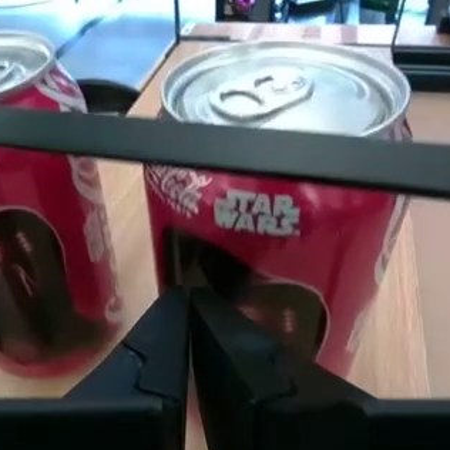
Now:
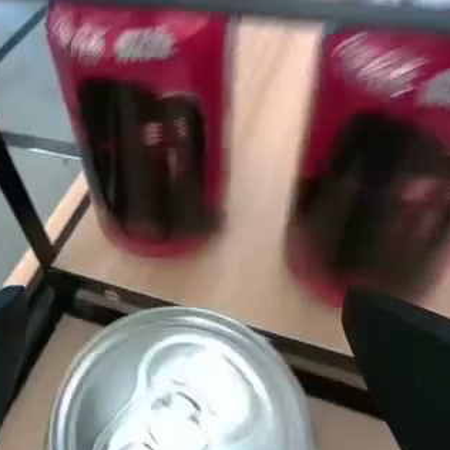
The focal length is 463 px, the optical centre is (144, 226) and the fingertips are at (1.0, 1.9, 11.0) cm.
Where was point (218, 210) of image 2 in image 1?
[103, 323]
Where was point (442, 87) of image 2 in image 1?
[229, 210]
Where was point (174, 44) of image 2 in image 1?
out of view
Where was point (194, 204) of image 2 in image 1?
[71, 319]
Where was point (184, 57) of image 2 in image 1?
[6, 171]
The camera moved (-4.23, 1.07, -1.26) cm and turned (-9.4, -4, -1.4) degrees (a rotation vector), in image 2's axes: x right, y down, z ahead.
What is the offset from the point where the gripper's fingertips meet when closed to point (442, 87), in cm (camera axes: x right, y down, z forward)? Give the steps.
Match in image 1: (229, 210)
Lens distortion: small
Without the rotation = (229, 210) rotated by (9.4, 4, 1.4) degrees = (266, 135)
Parallax in x = 266 - 442 = -176 px
Pixels from centre = 266 - 144 = 122 px
Depth = (focal length * move right - pixels from centre * move ahead) / parallax = (463 * (-4.23) - 122 * (-1.26)) / (-176) = (-1958.49 - (-153.72)) / (-176) = -1804.77 / (-176) = 10.3 cm
Right of the camera = (x - centre x) * depth / focal length = (442 - 144) * 10.3 / 463 = 6.6 cm
Down from the camera = (y - centre y) * depth / focal length = (87 - 226) * 10.3 / 463 = -3.1 cm
Offset = (right, down, depth) - fingertips = (6.6, -3.1, 10.3) - (1.0, 1.9, 11.0) = (5.6, -5.0, -0.7) cm
Would the fingertips close on that exact spot? no
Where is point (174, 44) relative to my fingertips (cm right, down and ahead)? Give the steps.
Match in image 1: out of view, so can't triangulate
Depth by eye: about 13.3 cm
Right of the camera = (x - centre x) * depth / focal length = (174 - 144) * 13.3 / 463 = 0.9 cm
Down from the camera = (y - centre y) * depth / focal length = (44 - 226) * 13.3 / 463 = -5.2 cm
Offset = (right, down, depth) - fingertips = (0.9, -5.2, 13.3) - (1.0, 1.9, 11.0) = (-0.1, -7.1, 2.3) cm
Would the fingertips close on that exact spot? no
